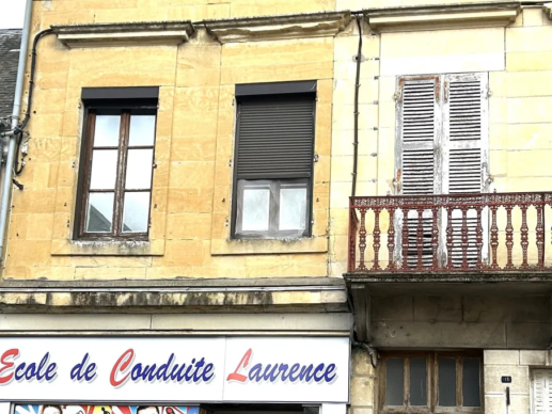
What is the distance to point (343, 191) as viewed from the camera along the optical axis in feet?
31.7

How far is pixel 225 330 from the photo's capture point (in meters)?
9.37

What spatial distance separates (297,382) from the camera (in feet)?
29.6

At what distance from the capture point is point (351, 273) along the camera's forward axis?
28.2 feet

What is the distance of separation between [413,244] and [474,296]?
2.59 ft

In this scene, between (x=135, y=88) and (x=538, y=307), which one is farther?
(x=135, y=88)

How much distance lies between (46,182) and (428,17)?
177 inches

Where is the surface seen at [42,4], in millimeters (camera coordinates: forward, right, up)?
(11093, -2687, 2313)

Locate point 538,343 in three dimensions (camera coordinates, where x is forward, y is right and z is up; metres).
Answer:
(8.82, 2.54, -1.31)

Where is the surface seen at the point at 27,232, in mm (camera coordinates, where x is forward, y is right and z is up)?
(10212, -2691, -282)

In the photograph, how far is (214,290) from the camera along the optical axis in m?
9.49

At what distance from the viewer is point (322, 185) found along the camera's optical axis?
9741 mm

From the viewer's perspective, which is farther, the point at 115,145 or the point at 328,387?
the point at 115,145

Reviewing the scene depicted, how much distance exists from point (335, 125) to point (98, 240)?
2.83m

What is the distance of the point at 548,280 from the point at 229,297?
3.15 metres

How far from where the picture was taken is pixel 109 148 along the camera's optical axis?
416 inches

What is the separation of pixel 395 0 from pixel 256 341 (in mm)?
3998

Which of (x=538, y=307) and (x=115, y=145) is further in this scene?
(x=115, y=145)

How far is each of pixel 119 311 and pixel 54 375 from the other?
0.93 meters

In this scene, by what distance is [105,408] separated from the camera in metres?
9.45

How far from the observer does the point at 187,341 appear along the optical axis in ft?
30.9
